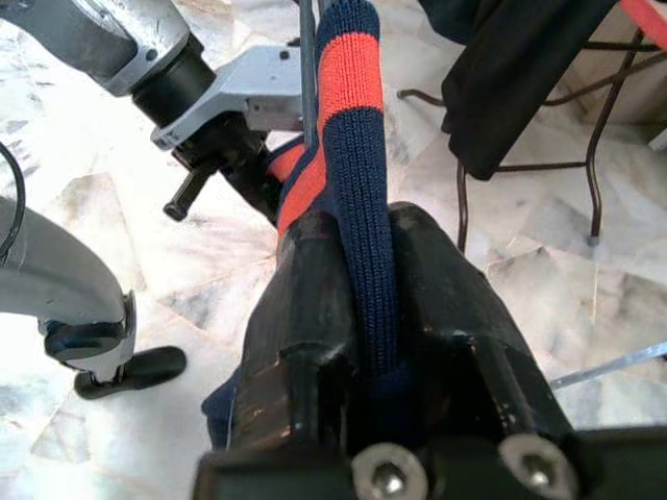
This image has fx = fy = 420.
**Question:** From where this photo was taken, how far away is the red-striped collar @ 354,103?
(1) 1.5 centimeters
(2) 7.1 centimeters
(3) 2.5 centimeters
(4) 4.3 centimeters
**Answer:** 2

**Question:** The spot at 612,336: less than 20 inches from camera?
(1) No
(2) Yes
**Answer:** 1

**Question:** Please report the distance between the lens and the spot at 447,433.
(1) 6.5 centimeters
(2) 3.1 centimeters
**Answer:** 1

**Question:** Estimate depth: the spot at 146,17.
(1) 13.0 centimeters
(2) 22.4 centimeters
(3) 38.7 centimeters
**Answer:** 2

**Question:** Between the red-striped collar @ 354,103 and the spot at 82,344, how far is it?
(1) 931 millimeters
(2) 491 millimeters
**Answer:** 2

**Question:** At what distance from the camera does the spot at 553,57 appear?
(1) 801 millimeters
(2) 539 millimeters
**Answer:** 2

